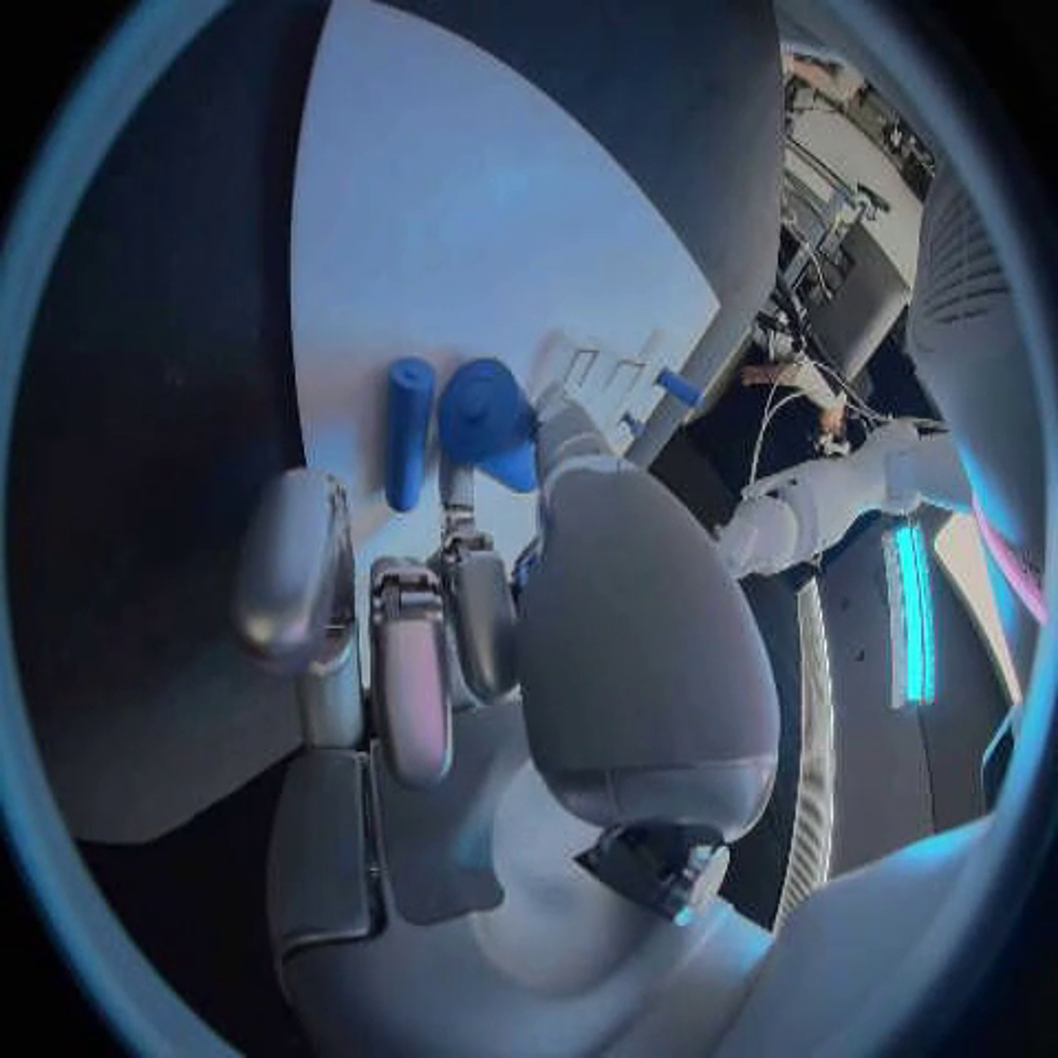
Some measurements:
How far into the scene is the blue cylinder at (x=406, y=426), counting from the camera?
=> Looks like 8 centimetres.
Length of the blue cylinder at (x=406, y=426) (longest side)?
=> Roughly 5 centimetres at its longest.
